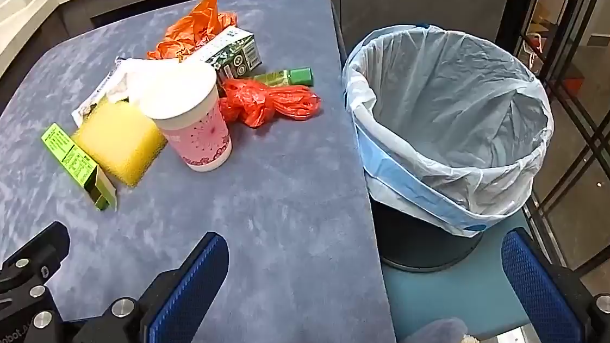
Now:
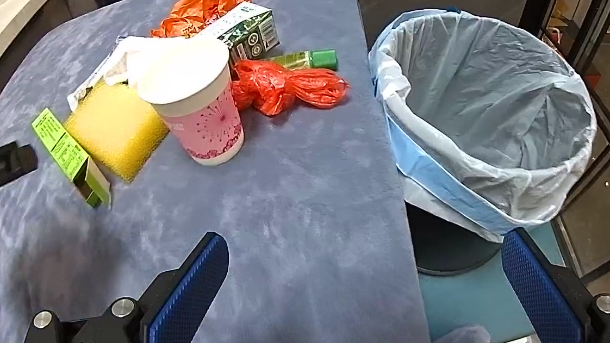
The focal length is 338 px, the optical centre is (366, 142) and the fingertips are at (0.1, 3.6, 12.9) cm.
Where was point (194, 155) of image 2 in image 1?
[189, 163]
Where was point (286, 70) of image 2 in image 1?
[266, 88]
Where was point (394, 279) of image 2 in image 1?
[357, 264]
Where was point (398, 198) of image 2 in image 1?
[363, 196]
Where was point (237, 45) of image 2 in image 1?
[224, 66]
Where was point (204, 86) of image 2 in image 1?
[196, 104]
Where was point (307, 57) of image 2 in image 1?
[286, 75]
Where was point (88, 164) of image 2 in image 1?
[97, 172]
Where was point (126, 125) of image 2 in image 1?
[130, 138]
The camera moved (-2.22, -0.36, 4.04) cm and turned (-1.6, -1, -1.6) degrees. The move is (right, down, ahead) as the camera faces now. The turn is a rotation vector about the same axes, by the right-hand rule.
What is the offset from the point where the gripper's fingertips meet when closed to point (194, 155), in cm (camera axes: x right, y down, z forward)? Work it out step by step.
In image 1: (189, 163)
Lens distortion: too large to triangulate
Depth by eye ≈ 24.2 cm
Right of the camera ≈ -13.6 cm
Down from the camera ≈ 1.1 cm
From the fingertips = (right, down, depth) - fingertips = (-13.6, 1.1, 24.2) - (0.1, 3.6, 12.9) = (-13.7, -2.5, 11.3) cm
Between the fingers? no
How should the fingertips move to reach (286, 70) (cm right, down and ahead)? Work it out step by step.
In image 1: (266, 88)
Lens distortion: too large to triangulate
Depth by eye ≈ 28.1 cm
Right of the camera ≈ -6.9 cm
Down from the camera ≈ -6.1 cm
From the fingertips = (right, down, depth) - fingertips = (-6.9, -6.1, 28.1) - (0.1, 3.6, 12.9) = (-7.0, -9.7, 15.2) cm
Between the fingers? no
